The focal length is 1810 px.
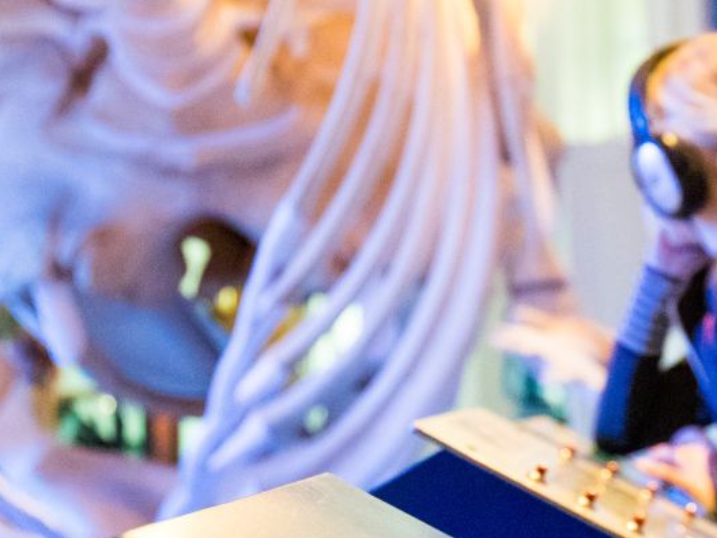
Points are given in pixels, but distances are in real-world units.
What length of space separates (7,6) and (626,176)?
4784mm

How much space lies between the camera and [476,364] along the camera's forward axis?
9069mm

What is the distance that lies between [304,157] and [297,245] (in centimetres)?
34

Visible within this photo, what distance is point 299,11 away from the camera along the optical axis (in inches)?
114

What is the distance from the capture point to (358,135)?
2.89 meters

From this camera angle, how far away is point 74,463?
9.75 ft

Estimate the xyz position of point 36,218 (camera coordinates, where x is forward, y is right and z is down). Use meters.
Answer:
(2.94, -0.50, -0.08)

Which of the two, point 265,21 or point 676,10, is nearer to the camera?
point 265,21

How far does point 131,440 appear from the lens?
6.57 meters

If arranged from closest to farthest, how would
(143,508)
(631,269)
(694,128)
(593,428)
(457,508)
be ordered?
(457,508)
(694,128)
(593,428)
(143,508)
(631,269)

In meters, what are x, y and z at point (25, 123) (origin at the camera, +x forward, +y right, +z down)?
(2.96, -0.52, -0.23)

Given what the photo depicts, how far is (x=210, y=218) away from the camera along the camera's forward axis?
311cm

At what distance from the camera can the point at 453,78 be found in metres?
2.63

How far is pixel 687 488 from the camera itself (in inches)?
66.4

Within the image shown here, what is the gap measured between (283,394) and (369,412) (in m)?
0.14

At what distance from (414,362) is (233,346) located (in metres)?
0.27

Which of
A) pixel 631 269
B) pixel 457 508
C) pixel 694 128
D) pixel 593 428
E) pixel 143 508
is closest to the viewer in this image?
pixel 457 508

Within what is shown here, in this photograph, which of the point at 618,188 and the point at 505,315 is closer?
the point at 505,315

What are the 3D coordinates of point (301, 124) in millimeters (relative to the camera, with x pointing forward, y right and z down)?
(2904, -89, -229)

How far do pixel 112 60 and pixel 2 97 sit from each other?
0.80 ft

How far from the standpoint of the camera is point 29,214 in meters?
2.94

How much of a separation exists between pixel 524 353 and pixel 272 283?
0.42 meters

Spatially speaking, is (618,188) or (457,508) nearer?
(457,508)
